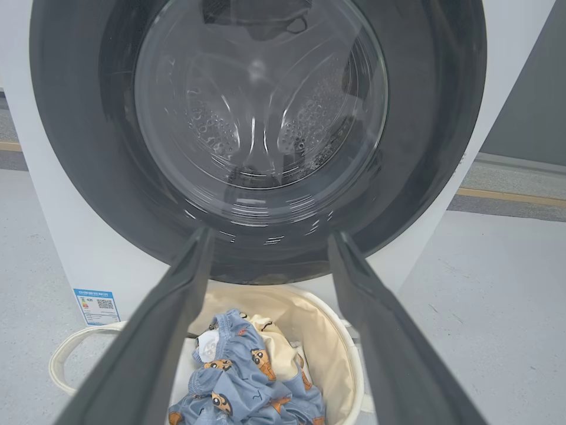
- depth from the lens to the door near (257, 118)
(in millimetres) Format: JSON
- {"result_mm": 384}
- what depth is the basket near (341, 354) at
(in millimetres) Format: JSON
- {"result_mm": 438}
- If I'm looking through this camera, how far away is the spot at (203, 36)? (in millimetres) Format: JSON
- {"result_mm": 324}
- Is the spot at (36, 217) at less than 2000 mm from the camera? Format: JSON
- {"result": true}
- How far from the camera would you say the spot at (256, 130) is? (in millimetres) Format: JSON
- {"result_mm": 393}
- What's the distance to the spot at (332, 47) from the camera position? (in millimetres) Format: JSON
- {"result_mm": 330}
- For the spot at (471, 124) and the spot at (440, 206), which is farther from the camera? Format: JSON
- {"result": "spot at (440, 206)"}
